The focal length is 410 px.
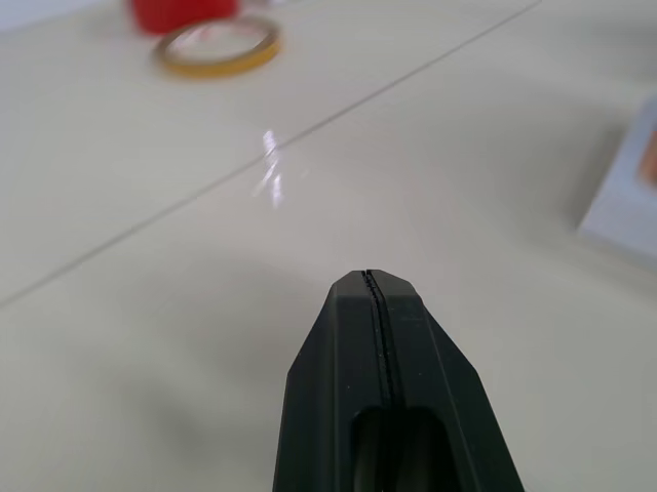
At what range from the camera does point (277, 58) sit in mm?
382

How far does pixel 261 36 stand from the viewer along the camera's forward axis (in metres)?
0.387

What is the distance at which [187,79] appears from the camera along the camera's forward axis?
36.3 cm

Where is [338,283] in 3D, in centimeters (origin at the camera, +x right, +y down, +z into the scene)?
(0.2, 0.7, 8.4)

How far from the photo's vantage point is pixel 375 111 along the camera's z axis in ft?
0.996

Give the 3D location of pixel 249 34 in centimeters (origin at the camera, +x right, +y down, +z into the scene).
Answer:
(-7.7, -20.9, 39.2)

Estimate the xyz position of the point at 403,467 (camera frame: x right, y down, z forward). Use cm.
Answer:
(1.1, 3.3, 6.1)

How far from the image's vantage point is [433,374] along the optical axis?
0.202ft

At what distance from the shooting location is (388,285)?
0.082 m

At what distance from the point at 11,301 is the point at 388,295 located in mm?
218

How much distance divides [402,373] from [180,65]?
14.83 inches

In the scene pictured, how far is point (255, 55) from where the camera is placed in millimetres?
359

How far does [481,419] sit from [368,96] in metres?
0.297

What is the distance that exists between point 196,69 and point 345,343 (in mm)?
353

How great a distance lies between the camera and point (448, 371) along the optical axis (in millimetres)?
64

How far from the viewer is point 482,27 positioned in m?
0.402

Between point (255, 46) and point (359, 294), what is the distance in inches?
14.18
